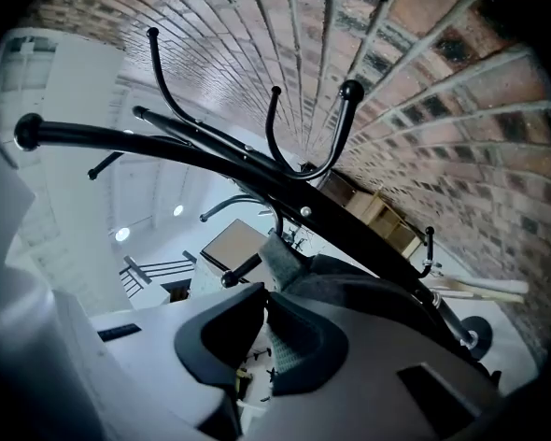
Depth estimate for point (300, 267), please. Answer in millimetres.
Point (300, 267) sits 136 millimetres from the camera.
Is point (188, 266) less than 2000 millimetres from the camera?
no
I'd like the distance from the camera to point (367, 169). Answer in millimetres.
The z-distance from the camera to point (367, 169) is 873 millimetres.
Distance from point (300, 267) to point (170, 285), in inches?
Going straight from point (170, 285) to point (300, 267) covers 167.9 inches.
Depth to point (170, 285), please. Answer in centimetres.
From where the picture was taken, point (170, 285) is about 295.7 centimetres away.
